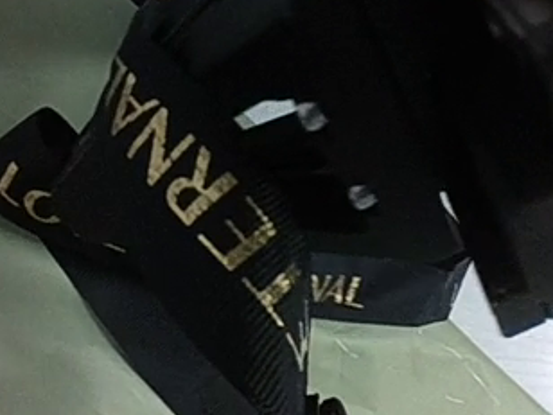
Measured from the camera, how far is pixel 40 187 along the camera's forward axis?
0.138 metres

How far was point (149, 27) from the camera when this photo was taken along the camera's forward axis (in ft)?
0.366

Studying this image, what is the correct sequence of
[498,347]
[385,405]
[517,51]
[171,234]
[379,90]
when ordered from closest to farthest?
[517,51] < [379,90] < [171,234] < [385,405] < [498,347]

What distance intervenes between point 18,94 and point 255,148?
0.091 m

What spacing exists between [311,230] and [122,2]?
4.75 inches

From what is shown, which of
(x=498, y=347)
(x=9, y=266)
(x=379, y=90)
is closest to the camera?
(x=379, y=90)

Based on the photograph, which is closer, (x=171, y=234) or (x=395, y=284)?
(x=171, y=234)

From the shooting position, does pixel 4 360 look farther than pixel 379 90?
Yes

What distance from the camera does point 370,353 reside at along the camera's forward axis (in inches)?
7.94

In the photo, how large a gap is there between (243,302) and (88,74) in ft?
0.357

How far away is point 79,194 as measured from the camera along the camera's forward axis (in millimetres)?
108

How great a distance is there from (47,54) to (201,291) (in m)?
0.108

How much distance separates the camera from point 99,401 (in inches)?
6.06

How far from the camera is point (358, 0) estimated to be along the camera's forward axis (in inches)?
2.70

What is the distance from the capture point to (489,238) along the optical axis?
0.283 feet

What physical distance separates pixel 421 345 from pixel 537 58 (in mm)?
175

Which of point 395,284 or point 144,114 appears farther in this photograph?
point 395,284

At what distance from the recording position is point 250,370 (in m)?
0.092

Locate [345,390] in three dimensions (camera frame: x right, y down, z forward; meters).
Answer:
(0.022, 0.061, 0.195)

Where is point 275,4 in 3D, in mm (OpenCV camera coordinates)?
(0, -26, 76)

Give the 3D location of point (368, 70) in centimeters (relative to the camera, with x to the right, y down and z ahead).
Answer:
(1.2, -1.7, 7.4)

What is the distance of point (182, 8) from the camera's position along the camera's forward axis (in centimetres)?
10.8
